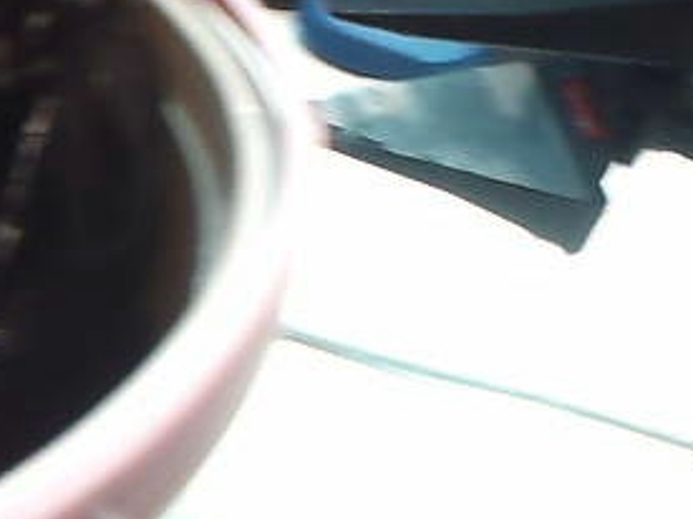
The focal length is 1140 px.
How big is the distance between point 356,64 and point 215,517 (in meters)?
0.399

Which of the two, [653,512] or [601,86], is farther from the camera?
[653,512]

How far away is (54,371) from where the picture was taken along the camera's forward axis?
19.0 cm

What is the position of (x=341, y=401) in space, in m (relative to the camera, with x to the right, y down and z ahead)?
(-0.002, 0.067, 0.559)

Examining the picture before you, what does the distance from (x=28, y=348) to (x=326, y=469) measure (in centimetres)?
35.0

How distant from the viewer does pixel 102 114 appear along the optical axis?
19.7cm

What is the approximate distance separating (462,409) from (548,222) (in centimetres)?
29.3

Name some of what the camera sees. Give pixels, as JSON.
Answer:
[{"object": "ring lid", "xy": [34, 505]}]

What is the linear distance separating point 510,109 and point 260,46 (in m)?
0.072

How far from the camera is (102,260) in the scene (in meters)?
0.202

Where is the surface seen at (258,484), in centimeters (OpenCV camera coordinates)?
(-3.6, 9.4, 51.0)

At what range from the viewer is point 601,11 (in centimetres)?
23.2

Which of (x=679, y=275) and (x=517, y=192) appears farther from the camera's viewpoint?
(x=679, y=275)

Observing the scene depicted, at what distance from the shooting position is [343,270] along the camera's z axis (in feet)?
2.084

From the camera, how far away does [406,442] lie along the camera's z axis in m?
0.547

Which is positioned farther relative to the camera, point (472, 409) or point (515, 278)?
point (515, 278)

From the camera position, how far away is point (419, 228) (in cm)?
68.5

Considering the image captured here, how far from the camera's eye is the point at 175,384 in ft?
0.570
